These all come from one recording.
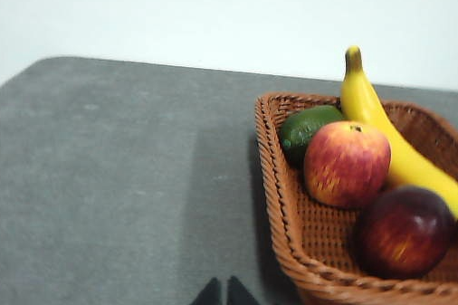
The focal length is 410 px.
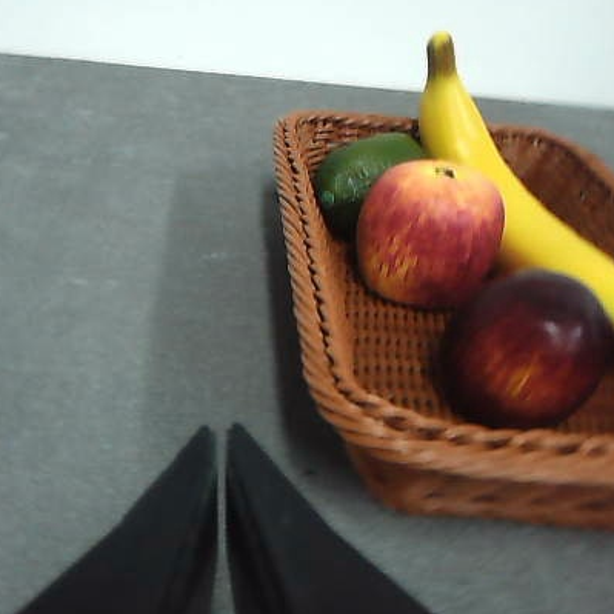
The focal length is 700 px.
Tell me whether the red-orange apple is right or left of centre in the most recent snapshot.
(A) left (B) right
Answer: B
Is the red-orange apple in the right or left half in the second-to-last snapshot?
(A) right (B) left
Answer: A
